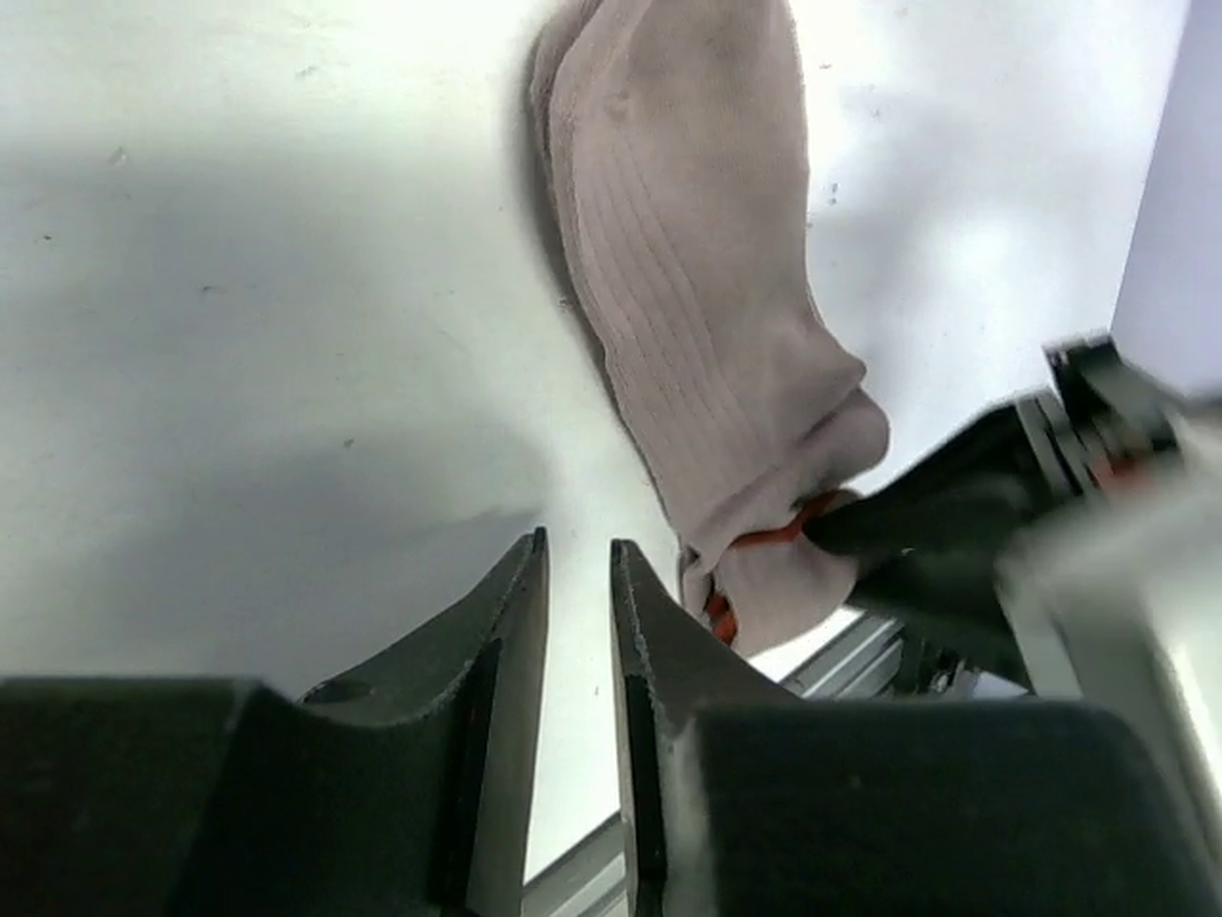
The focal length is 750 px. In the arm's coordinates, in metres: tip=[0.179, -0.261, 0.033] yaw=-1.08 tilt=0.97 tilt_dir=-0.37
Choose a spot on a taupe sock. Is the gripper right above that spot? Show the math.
Taupe sock: pixel (669, 100)
Where the gripper would land: (578, 552)
Error right in the picture ≈ 0.042 m
Error up in the picture ≈ 0.087 m
Picture right, in the arm's axes = (cos(yaw), sin(yaw)) = (cos(-1.08), sin(-1.08)) = (0.471, -0.882)
Picture up, in the arm's axes = (-sin(yaw), cos(yaw)) = (0.882, 0.471)
Move = error right * picture right + error up * picture up = 0.042 * (0.471, -0.882) + 0.087 * (0.882, 0.471) = (0.097, 0.004) m
New position = tip + move = (0.179, -0.261) + (0.097, 0.004) = (0.276, -0.257) m
Length of the move = sqrt(0.097^2 + 0.004^2) = 0.097 m
Lined up (within 0.02 m)? 0.097 >= 0.02, so no
